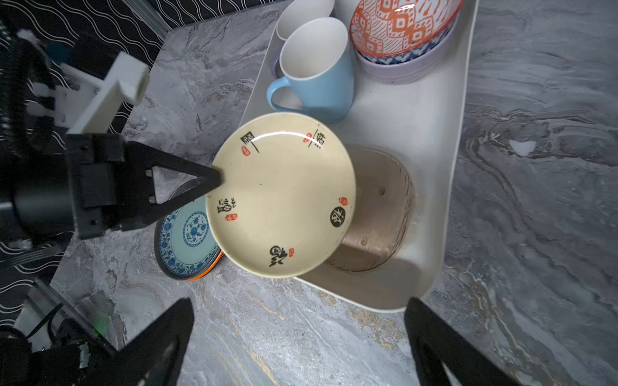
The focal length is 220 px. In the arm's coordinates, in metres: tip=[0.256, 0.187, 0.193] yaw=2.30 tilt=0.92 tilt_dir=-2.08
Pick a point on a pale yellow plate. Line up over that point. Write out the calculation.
Pale yellow plate: at (280, 208)
Spot straight below the gripper: (345, 294)
Offset right in the picture ≈ -0.058 m
Offset up in the picture ≈ 0.076 m
Picture right, in the arm's axes = (cos(yaw), sin(yaw)) = (cos(2.30), sin(2.30)) = (-0.666, 0.746)
Picture up, in the arm's axes = (-sin(yaw), cos(yaw)) = (-0.746, -0.666)
Move = offset right * picture right + offset up * picture up = -0.058 * (-0.666, 0.746) + 0.076 * (-0.746, -0.666) = (-0.018, -0.094) m
Goal = tip + move = (0.256, 0.187) + (-0.018, -0.094) = (0.238, 0.093) m
Length of the move = sqrt((-0.018)^2 + (-0.094)^2) = 0.096 m
Already lined up (within 0.02 m)? 0.096 >= 0.02, so no
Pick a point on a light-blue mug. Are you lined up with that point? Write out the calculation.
Light-blue mug: at (316, 52)
Spot straight below the gripper: (345, 294)
Offset right in the picture ≈ -0.013 m
Offset up in the picture ≈ 0.272 m
Picture right, in the arm's axes = (cos(yaw), sin(yaw)) = (cos(2.30), sin(2.30)) = (-0.666, 0.746)
Picture up, in the arm's axes = (-sin(yaw), cos(yaw)) = (-0.746, -0.666)
Move = offset right * picture right + offset up * picture up = -0.013 * (-0.666, 0.746) + 0.272 * (-0.746, -0.666) = (-0.194, -0.191) m
Goal = tip + move = (0.256, 0.187) + (-0.194, -0.191) = (0.062, -0.004) m
Length of the move = sqrt((-0.194)^2 + (-0.191)^2) = 0.272 m
Lined up (within 0.02 m)? 0.272 >= 0.02, so no
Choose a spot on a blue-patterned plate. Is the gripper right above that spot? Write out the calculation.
Blue-patterned plate: at (187, 251)
Spot straight below the gripper: (345, 294)
Offset right in the picture ≈ -0.265 m
Offset up in the picture ≈ 0.053 m
Picture right, in the arm's axes = (cos(yaw), sin(yaw)) = (cos(2.30), sin(2.30)) = (-0.666, 0.746)
Picture up, in the arm's axes = (-sin(yaw), cos(yaw)) = (-0.746, -0.666)
Move = offset right * picture right + offset up * picture up = -0.265 * (-0.666, 0.746) + 0.053 * (-0.746, -0.666) = (0.137, -0.233) m
Goal = tip + move = (0.256, 0.187) + (0.137, -0.233) = (0.393, -0.046) m
Length of the move = sqrt(0.137^2 + (-0.233)^2) = 0.270 m
Lined up (within 0.02 m)? 0.270 >= 0.02, so no
